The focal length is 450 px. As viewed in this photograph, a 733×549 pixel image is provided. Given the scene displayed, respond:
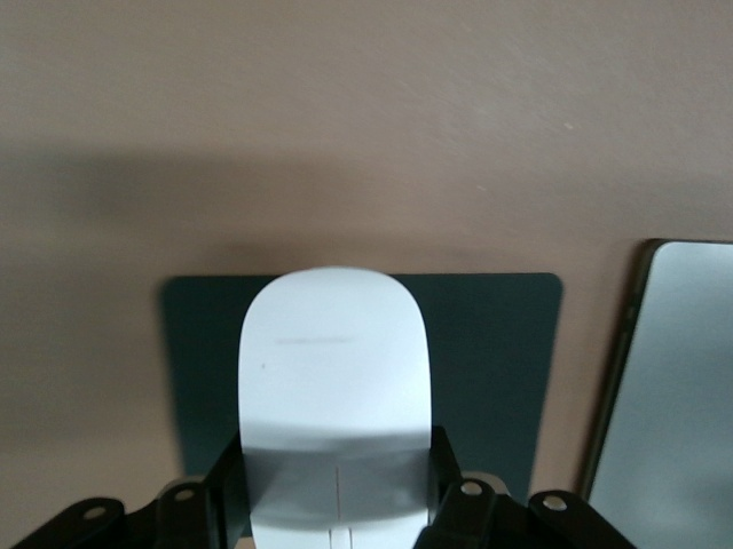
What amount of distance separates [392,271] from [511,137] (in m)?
0.09

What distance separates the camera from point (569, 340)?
0.25 metres

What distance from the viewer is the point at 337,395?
138mm

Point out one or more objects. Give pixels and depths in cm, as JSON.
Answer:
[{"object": "white mouse", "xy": [336, 400], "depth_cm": 13.8}]

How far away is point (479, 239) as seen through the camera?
222 millimetres

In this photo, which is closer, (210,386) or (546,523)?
(546,523)

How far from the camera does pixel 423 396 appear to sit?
0.14 meters

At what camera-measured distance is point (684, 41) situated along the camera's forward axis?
202 mm

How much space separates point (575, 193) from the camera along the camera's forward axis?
22.0 centimetres

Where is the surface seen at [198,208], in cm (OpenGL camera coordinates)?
(-7.8, 3.2, -20.1)

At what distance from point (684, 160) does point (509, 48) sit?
0.11m

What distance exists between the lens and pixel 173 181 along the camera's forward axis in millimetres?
196

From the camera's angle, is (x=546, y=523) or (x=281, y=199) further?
(x=281, y=199)

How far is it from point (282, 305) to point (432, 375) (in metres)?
0.13

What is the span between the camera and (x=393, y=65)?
0.627 feet

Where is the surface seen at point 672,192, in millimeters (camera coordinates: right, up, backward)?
(156, 45, -226)

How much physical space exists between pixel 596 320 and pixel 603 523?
0.17 meters

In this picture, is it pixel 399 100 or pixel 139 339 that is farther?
pixel 139 339
